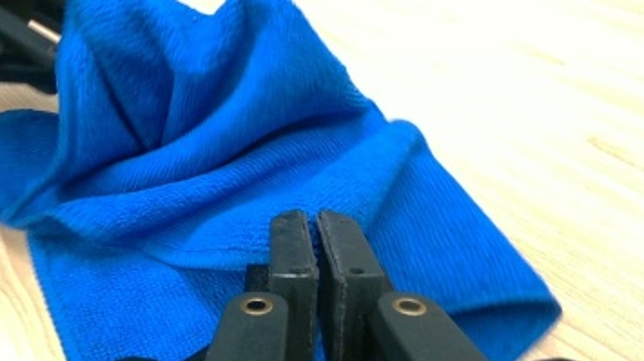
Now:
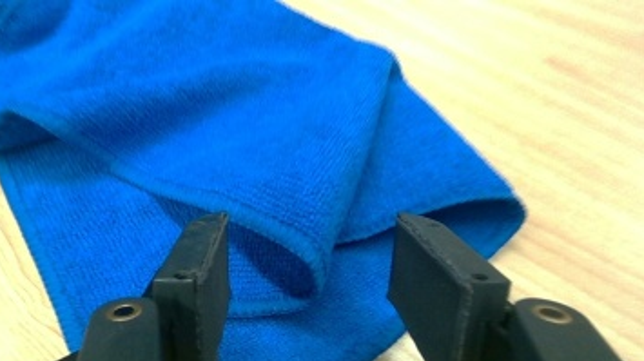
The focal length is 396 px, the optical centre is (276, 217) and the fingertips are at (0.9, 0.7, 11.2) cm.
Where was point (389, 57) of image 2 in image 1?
[414, 128]
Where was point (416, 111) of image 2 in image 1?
[446, 193]
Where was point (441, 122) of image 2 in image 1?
[472, 207]
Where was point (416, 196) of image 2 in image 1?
[445, 289]
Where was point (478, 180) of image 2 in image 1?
[511, 277]
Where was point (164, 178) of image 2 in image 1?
[188, 249]
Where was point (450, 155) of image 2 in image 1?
[482, 246]
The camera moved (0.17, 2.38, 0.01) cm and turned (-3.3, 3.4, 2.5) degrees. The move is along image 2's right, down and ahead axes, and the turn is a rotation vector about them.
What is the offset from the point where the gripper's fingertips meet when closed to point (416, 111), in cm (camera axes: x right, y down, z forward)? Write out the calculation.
In image 1: (446, 193)
Lens distortion: small
With the camera's turn undone = (446, 193) rotated by (3.3, -3.4, -2.5) degrees = (418, 164)
Parallax in y = 164 - 111 = 53 px
Pixels from centre = 164 - 217 = -53 px
Depth = (focal length * move down - pixels from centre * move ahead) / parallax = (396 * 2.38 - (-53) * 0.01) / 53 = (942.48 - (-0.53)) / 53 = 943.01 / 53 = 17.8 cm
Right of the camera = (x - centre x) * depth / focal length = (416 - 276) * 17.8 / 396 = 6.3 cm
Down from the camera = (y - centre y) * depth / focal length = (111 - 217) * 17.8 / 396 = -4.8 cm
From the fingertips = (right, down, depth) - fingertips = (6.3, -4.8, 17.8) - (0.9, 0.7, 11.2) = (5.4, -5.5, 6.6) cm
Is that point where the fingertips would close? no
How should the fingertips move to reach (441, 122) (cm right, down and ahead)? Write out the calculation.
In image 1: (472, 207)
Lens distortion: small
With the camera's turn undone = (472, 207) rotated by (3.3, -3.4, -2.5) degrees = (443, 177)
Parallax in y = 177 - 122 = 55 px
Pixels from centre = 177 - 217 = -40 px
Depth = (focal length * move down - pixels from centre * move ahead) / parallax = (396 * 2.38 - (-40) * 0.01) / 55 = (942.48 - (-0.4)) / 55 = 942.88 / 55 = 17.1 cm
Right of the camera = (x - centre x) * depth / focal length = (441 - 276) * 17.1 / 396 = 7.1 cm
Down from the camera = (y - centre y) * depth / focal length = (122 - 217) * 17.1 / 396 = -4.1 cm
From the fingertips = (right, down, depth) - fingertips = (7.1, -4.1, 17.1) - (0.9, 0.7, 11.2) = (6.2, -4.8, 5.9) cm
Is that point where the fingertips would close? no
